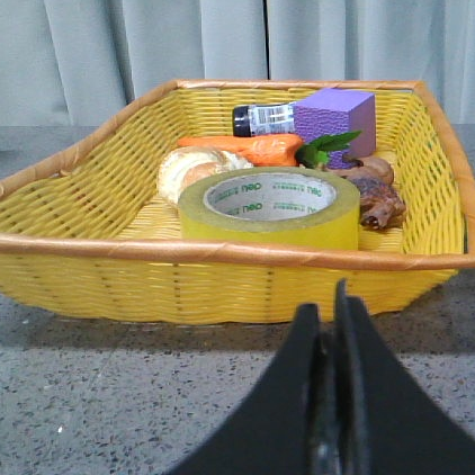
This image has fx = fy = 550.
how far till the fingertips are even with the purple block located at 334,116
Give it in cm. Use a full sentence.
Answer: Only counting the approach direction, the purple block located at 334,116 is forward of the fingertip plane by 40.4 cm.
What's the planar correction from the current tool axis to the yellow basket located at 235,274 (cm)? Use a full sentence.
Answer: To line the gripper up with the yellow basket located at 235,274 in its own frame, it should move 4.5 cm to the left and 5.9 cm down.
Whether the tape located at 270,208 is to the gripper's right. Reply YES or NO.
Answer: NO
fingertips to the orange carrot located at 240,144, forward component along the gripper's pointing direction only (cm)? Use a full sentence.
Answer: The remaining forward travel before the fingers are even with the orange carrot located at 240,144 is 40.0 cm.
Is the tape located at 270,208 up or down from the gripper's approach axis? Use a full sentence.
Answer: In the tool frame, pointing straight at the tape located at 270,208 requires the gripper to move down.
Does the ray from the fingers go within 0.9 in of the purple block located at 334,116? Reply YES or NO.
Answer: NO
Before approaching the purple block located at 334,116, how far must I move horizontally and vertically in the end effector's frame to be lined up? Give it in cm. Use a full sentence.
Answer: The alignment correction needed for the purple block located at 334,116 in gripper coordinates is 0.7 cm to the right and 4.3 cm down.
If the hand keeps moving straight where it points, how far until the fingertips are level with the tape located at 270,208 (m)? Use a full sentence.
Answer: The fingertips would draw even with the tape located at 270,208 after a forward move of 0.258 m.
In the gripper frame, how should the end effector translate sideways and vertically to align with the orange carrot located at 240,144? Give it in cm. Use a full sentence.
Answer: Aligning the claw with the orange carrot located at 240,144 in gripper coordinates takes 8.1 cm to the left and 6.9 cm down.
